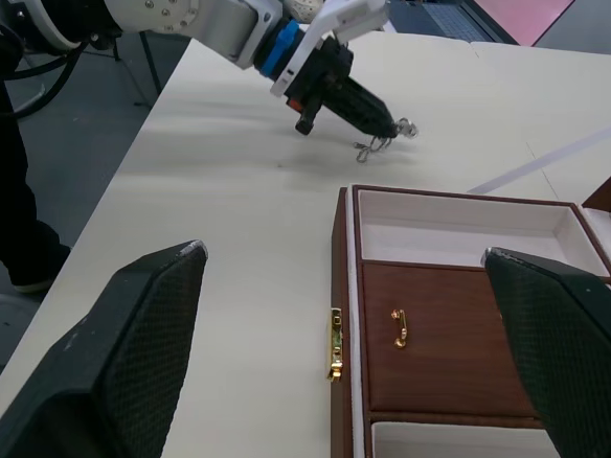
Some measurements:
- I'm checking: the spot at pixel 587,215 further than 8 in from the camera?
= yes
- I'm checking: the spot at pixel 542,329 further than 1.3 in from the camera?
= yes
- I'm checking: the spot at pixel 530,235 further than 21 in from the camera?
= no
- I'm checking: the spot at pixel 464,239 further than 5.7 in from the camera?
= yes
- I'm checking: the spot at pixel 190,20 further than 6 in from the camera?
= yes
- I'm checking: the spot at pixel 342,153 further than 9 in from the camera?
= yes
- How far away from the viewer does the spot at pixel 393,329 sit (inches)? Roughly is fine.
= 8
- how far is it the spot at pixel 190,20 to the spot at pixel 542,329
(in inches) Roughly is fine.
= 12
